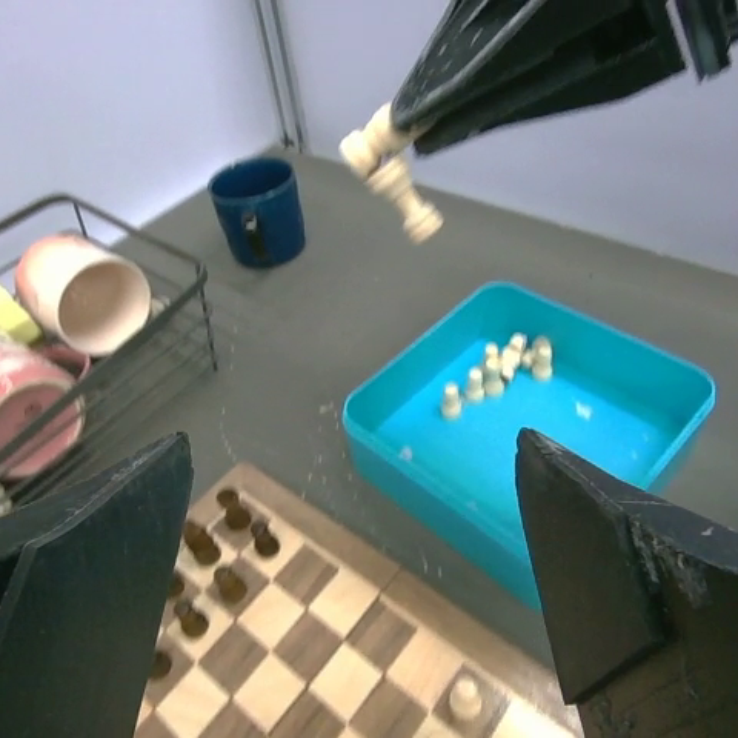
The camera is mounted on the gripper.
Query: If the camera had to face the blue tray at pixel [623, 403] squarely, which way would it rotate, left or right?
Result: right
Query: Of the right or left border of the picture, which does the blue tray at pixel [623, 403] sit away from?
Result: left
